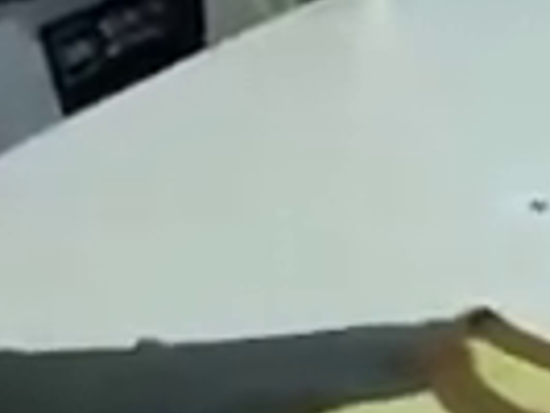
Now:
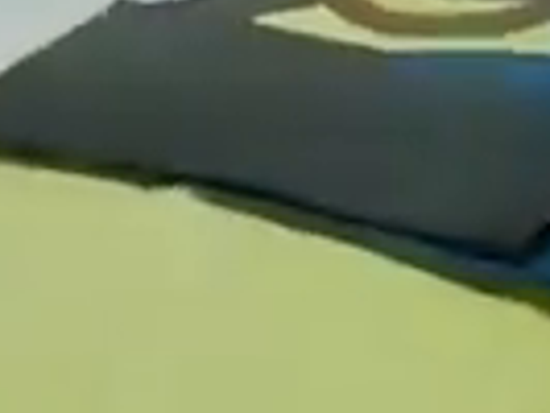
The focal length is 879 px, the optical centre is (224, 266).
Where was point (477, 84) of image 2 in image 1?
out of view
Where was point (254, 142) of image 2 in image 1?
out of view
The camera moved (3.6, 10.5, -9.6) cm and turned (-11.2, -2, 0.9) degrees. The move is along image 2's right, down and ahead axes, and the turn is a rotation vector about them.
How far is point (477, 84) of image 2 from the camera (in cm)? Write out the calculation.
Match in image 1: out of view, so can't triangulate
Depth ≈ 30.0 cm
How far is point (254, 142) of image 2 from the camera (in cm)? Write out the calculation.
Match in image 1: out of view, so can't triangulate
Depth ≈ 30.4 cm
